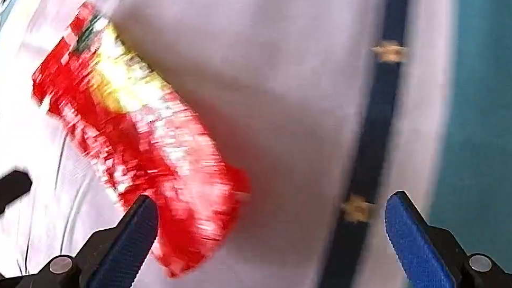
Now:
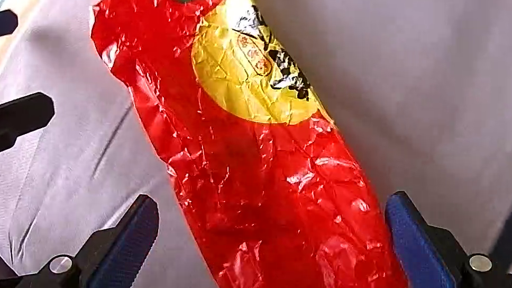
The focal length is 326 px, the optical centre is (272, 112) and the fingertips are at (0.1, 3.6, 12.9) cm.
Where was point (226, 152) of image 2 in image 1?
[114, 135]
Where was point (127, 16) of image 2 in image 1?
[50, 76]
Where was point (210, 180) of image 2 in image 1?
[116, 160]
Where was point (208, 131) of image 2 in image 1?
[103, 126]
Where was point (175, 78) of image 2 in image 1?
[83, 103]
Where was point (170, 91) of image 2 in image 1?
[81, 112]
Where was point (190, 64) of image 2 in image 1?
[90, 91]
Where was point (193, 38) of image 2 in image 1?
[89, 75]
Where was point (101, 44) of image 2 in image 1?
[39, 99]
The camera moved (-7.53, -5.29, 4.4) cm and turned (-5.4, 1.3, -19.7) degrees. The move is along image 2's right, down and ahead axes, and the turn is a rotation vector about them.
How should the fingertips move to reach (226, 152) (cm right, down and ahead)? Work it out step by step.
Match in image 1: (114, 135)
Lens distortion: too large to triangulate
Estimated depth: about 13.4 cm
Right of the camera = (x - centre x) * depth / focal length = (226 - 272) * 13.4 / 326 = -1.9 cm
Down from the camera = (y - centre y) * depth / focal length = (152 - 112) * 13.4 / 326 = 1.6 cm
Offset = (right, down, depth) - fingertips = (-1.9, 1.6, 13.4) - (0.1, 3.6, 12.9) = (-2.0, -2.0, 0.5) cm
Between the fingers? maybe
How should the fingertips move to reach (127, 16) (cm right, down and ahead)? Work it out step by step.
Match in image 1: (50, 76)
Lens distortion: too large to triangulate
Estimated depth: about 14.8 cm
Right of the camera: about -7.3 cm
Down from the camera: about -4.9 cm
Offset = (right, down, depth) - fingertips = (-7.3, -4.9, 14.8) - (0.1, 3.6, 12.9) = (-7.4, -8.5, 1.9) cm
Between the fingers? no
